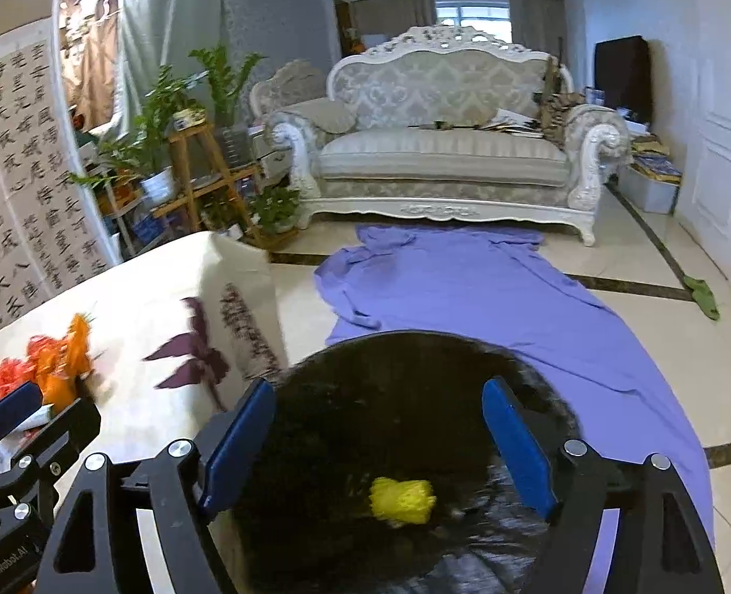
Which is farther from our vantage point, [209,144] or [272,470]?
[209,144]

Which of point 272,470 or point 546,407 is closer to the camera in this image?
point 546,407

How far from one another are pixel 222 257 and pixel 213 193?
119.1 cm

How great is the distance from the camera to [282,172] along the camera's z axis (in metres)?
2.612

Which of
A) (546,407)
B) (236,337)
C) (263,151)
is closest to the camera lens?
(546,407)

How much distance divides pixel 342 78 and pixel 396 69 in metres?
0.408

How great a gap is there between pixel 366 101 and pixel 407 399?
2096 millimetres

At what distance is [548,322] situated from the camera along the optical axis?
1.013 metres

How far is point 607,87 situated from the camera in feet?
6.954

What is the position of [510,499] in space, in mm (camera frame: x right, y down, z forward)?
(113, 160, 203)

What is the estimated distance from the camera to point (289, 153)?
1.644 meters

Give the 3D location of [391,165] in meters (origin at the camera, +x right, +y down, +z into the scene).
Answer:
(0.121, -0.626, 1.468)

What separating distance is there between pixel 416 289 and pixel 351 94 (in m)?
1.519

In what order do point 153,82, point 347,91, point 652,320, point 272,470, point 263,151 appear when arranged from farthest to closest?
1. point 263,151
2. point 347,91
3. point 153,82
4. point 652,320
5. point 272,470

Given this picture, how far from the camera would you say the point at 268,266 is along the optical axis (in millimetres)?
567

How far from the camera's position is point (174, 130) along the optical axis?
3.671 ft

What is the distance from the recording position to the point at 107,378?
0.214 metres

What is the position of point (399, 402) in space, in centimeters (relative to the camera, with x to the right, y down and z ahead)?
(3.5, 10.9, 32.6)

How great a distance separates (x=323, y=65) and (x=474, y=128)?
320.5 centimetres

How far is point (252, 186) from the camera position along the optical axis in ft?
7.104

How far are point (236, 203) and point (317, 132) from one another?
0.579m

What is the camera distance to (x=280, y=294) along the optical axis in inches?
54.34
